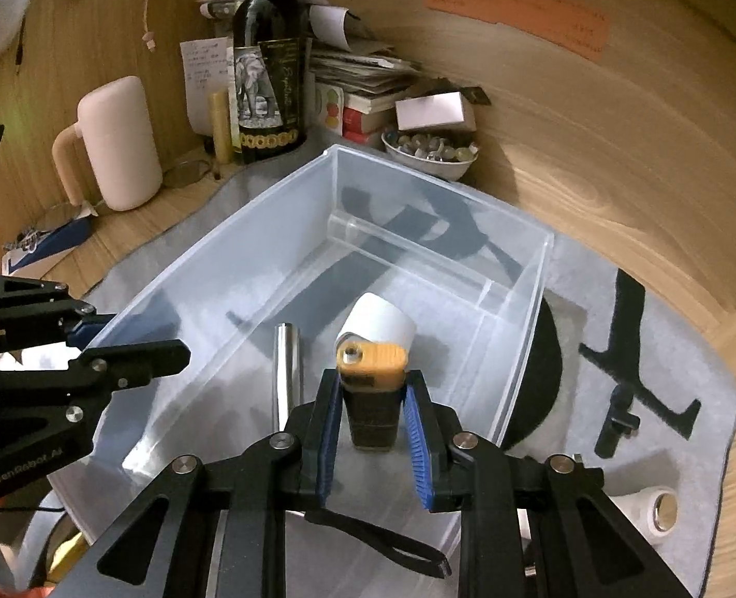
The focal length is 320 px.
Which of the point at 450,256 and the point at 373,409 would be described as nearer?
the point at 373,409

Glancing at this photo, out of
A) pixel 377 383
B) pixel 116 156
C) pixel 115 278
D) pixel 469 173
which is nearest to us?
pixel 377 383

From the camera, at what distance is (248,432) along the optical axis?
15.6 cm

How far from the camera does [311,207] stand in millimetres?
218

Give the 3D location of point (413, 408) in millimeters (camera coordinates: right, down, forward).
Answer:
(15, 35, 97)

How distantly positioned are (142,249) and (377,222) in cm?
21.4

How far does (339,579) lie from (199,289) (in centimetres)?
16.5

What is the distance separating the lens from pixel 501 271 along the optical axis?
208 millimetres

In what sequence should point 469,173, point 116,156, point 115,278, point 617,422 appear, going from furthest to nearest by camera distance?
point 469,173, point 116,156, point 115,278, point 617,422

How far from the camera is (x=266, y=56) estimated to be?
210mm

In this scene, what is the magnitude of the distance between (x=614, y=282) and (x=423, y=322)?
0.225 m

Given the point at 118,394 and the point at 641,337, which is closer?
the point at 118,394

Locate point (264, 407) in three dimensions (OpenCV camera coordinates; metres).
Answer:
(-0.058, 0.061, 0.166)

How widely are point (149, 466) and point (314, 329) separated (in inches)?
5.42

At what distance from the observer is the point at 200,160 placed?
364mm

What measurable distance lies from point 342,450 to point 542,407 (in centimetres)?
13.1

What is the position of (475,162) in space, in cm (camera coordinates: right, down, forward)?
(13.3, -16.9, 35.6)

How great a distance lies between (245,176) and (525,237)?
0.850ft

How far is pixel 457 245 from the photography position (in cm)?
21.4

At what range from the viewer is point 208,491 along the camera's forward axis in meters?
0.062

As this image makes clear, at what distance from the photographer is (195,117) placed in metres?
0.349

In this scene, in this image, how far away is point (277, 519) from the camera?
0.055 metres

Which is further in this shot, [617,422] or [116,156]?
[116,156]
